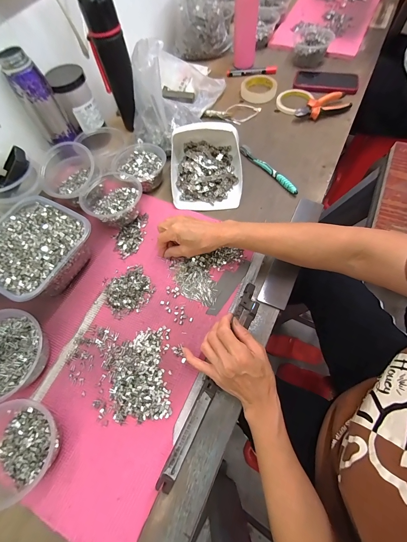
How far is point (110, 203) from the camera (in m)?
0.48
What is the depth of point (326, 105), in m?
0.61
